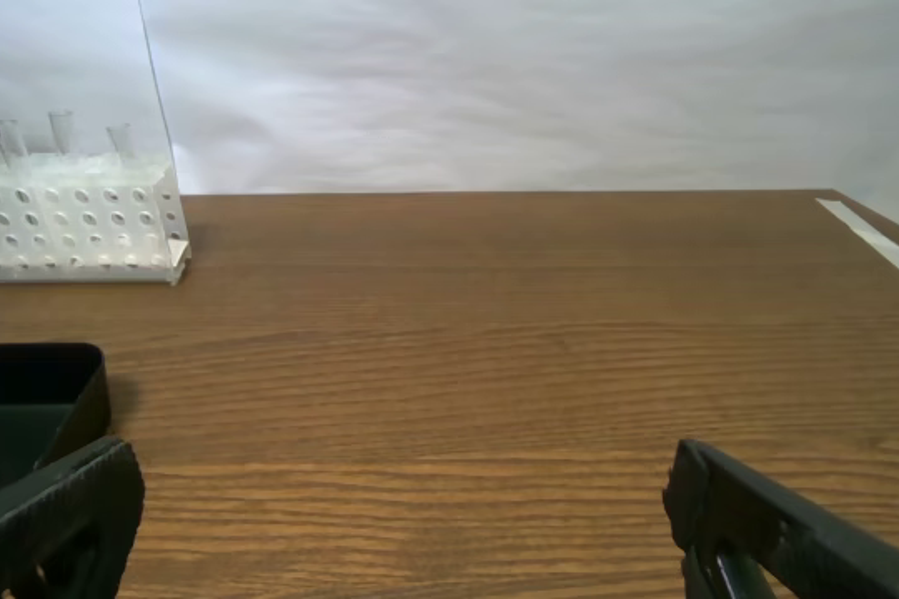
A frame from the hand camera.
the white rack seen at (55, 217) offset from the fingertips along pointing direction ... 30.0 cm
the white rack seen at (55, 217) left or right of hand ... Left
